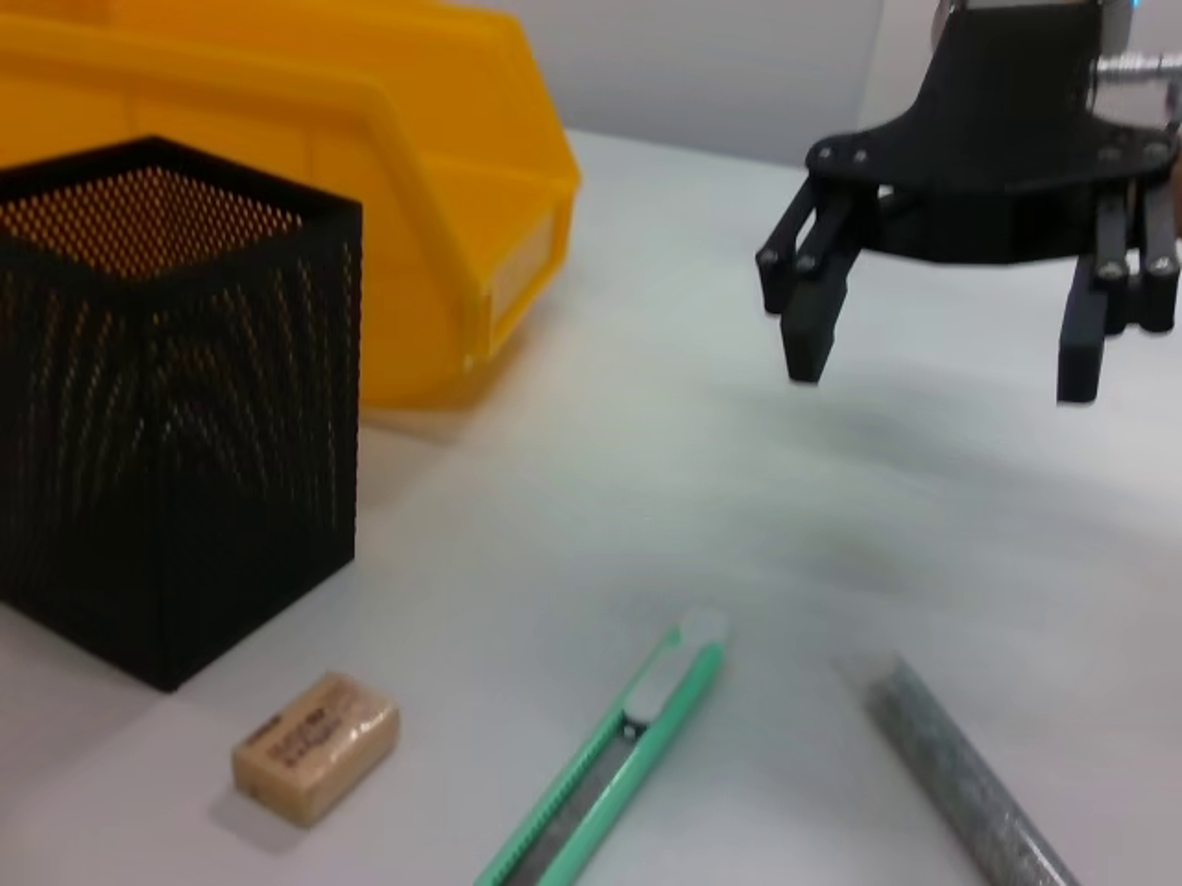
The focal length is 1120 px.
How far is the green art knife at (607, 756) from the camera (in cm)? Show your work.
True size ≈ 1.6 cm
Opposite edges: (588, 741), (642, 783)
Size in pixels = √((642 − 588)² + (783 − 741)²) = 68 px
Distance from the camera = focal length × true size ÷ size in pixels = 1120 × 1.6 ÷ 68 = 26.4 cm
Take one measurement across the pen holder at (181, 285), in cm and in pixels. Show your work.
True size ≈ 13.9 cm
Opposite edges: (180, 146), (180, 682)
Size in pixels = 682 − 146 = 536 px
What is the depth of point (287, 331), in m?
0.26
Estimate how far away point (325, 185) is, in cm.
36.1
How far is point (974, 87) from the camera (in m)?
0.31
